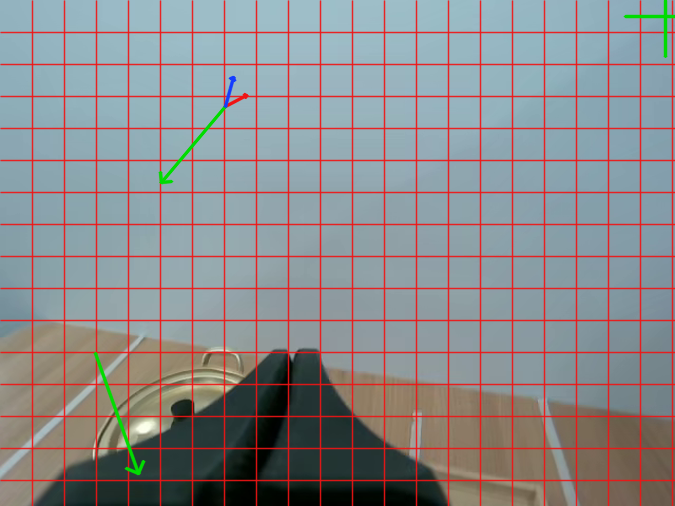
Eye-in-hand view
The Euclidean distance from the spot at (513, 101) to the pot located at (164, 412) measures 479 millimeters.
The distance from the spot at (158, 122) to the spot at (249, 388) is 487 millimeters.
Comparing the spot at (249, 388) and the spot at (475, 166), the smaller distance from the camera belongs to the spot at (249, 388).
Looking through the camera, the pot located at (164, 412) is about 430 millimeters away.
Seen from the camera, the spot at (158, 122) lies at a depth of 489 millimeters.
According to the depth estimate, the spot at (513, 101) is 399 millimeters from the camera.
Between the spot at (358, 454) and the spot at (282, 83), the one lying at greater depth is the spot at (282, 83).
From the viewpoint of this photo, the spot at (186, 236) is 557 millimeters away.
